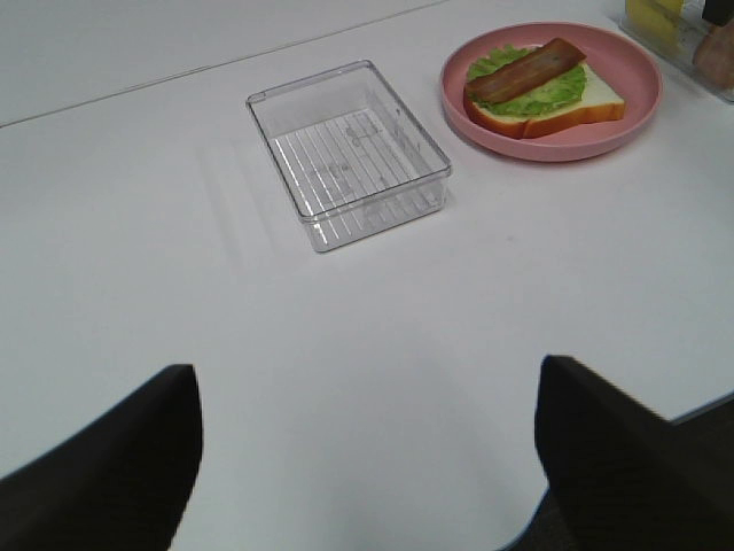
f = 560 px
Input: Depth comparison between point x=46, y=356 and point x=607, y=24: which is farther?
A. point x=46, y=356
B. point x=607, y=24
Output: B.
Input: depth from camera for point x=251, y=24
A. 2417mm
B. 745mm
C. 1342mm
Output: B.
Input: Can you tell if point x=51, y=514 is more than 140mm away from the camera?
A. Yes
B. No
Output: B.
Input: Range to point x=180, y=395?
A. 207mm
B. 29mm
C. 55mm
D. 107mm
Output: D.
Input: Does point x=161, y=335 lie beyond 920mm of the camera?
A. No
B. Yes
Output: A.
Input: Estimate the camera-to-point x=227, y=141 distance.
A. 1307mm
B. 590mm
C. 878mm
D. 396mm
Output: B.
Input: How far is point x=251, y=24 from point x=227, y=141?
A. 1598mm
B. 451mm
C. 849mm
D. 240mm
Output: D.
